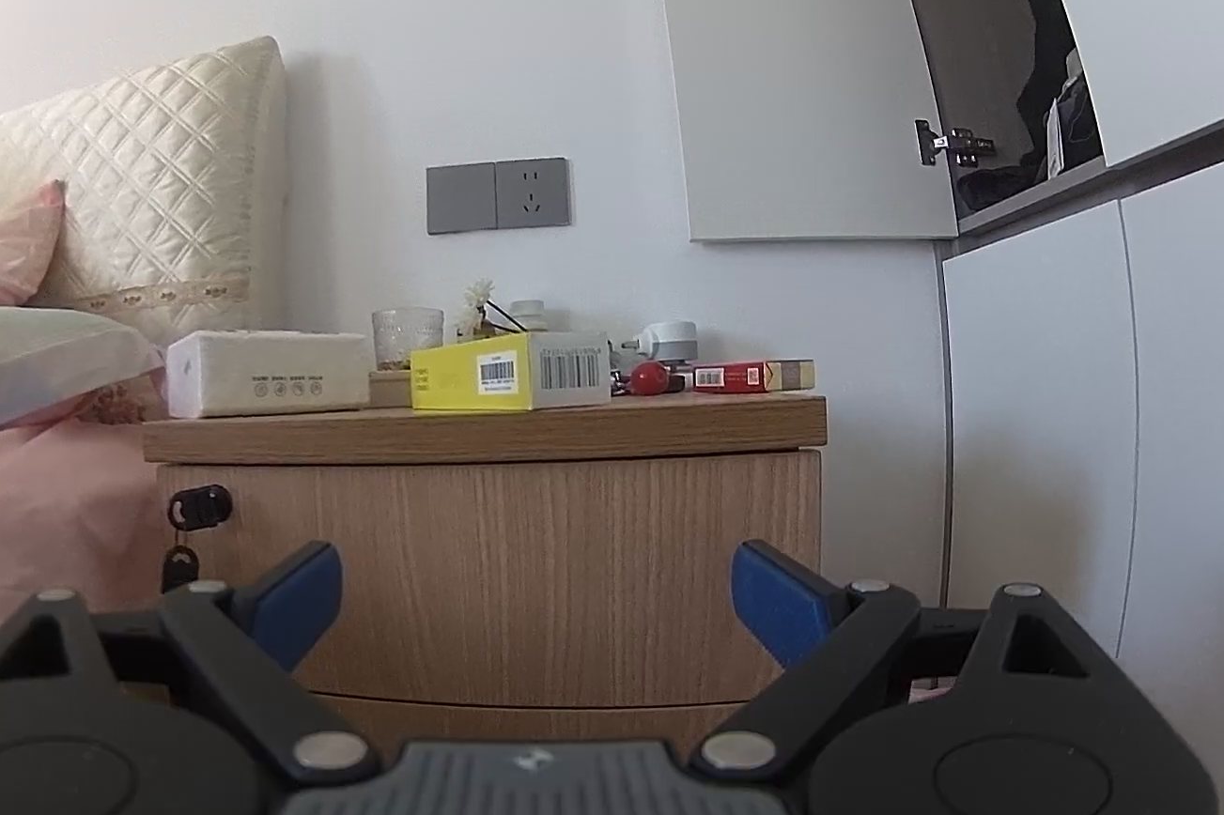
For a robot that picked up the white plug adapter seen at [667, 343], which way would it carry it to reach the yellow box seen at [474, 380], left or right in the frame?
Left.
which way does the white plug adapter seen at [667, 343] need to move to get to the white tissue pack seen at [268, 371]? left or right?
Left.
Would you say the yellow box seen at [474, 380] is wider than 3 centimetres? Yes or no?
Yes.
